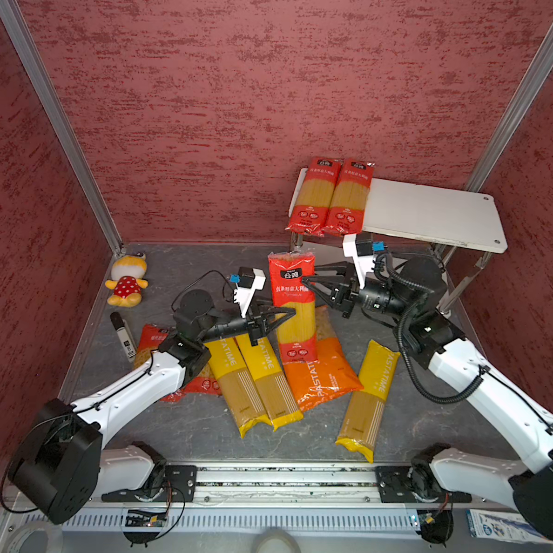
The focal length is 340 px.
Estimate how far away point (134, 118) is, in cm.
90.7
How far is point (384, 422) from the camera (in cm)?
84.2
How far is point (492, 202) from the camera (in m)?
0.863
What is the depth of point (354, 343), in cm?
98.7
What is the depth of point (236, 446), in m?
0.810
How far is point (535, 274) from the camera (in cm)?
83.4
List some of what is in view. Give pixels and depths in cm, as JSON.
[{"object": "orange macaroni bag", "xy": [330, 375], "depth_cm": 88.2}, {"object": "aluminium base rail", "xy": [245, 499], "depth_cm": 74.2}, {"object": "red macaroni bag", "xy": [205, 382], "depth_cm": 87.0}, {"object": "white two-tier metal shelf", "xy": [439, 218], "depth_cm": 132.7}, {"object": "yellow plush toy red dress", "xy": [127, 282], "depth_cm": 104.4}]
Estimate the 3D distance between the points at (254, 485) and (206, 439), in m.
0.151
